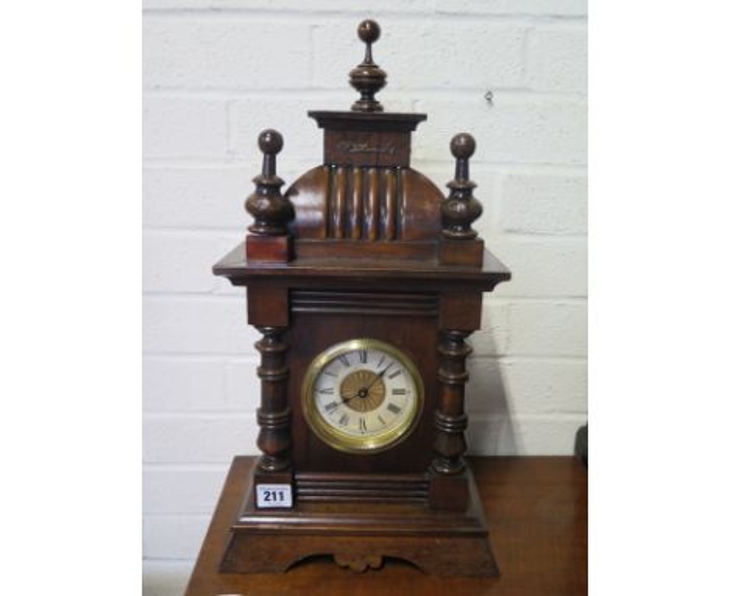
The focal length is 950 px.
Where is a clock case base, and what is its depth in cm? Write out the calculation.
Pixel: (364, 535)
Edge pixels: (230, 535), (489, 539)
Size in the image = √((489 - 230)² + (539 - 535)²) = 259 px
True size ≈ 27.5 cm
Depth = focal length × true size / size in the image = 950 × 27.5 / 259 = 100.9 cm
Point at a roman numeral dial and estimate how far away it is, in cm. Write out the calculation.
Pixel: (362, 395)
Edge pixels: (303, 400), (421, 392)
Size in the image = √((421 - 303)² + (400 - 392)²) = 118 px
True size ≈ 12.6 cm
Depth = focal length × true size / size in the image = 950 × 12.6 / 118 = 101.4 cm
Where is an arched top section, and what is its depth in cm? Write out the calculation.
Pixel: (365, 205)
Edge pixels: (290, 202), (440, 206)
Size in the image = √((440 - 290)² + (206 - 202)²) = 150 px
True size ≈ 15.5 cm
Depth = focal length × true size / size in the image = 950 × 15.5 / 150 = 98.2 cm
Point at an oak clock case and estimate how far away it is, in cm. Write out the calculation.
Pixel: (364, 348)
Edge pixels: (359, 568), (368, 21)
Size in the image = √((368 - 359)² + (568 - 21)²) = 547 px
True size ≈ 57.5 cm
Depth = focal length × true size / size in the image = 950 × 57.5 / 547 = 99.9 cm
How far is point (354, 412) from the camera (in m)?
1.017
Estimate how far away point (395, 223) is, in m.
0.985
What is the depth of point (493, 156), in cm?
125.2
